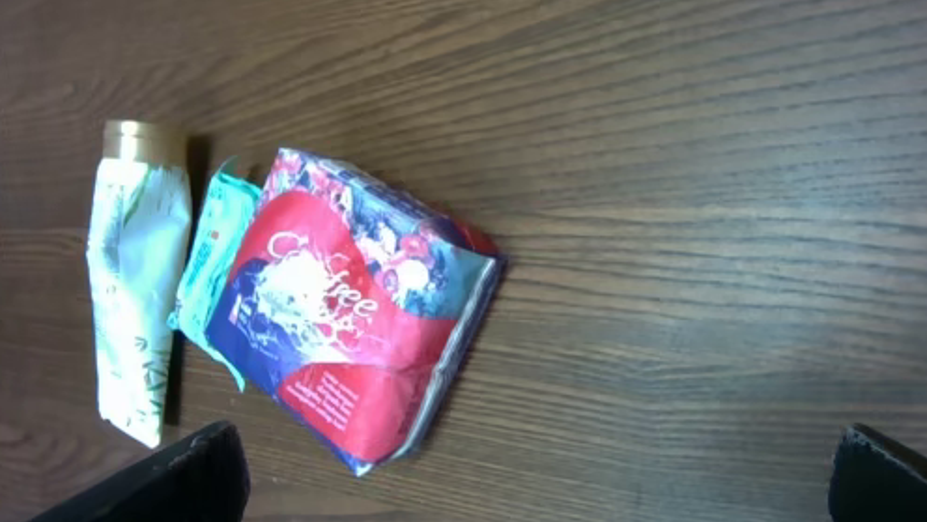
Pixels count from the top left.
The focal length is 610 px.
(1) Which way would a fan aimed from the packet located at (363,277) at the gold cap located at (148,143) push the air, right or left as seen by the camera?
1) left
2) right
Solution: 1
(2) Trimming a strip off just one side edge, which side, left or right, would you crop to cut out the packet located at (363,277) but keep the gold cap located at (148,143)?
1) right
2) left
Solution: 1
(3) Once the picture is rotated 180 degrees, which would have the larger top-origin y pixel value, the packet located at (363,277) or the gold cap located at (148,143)?
1) the gold cap
2) the packet
Solution: 1
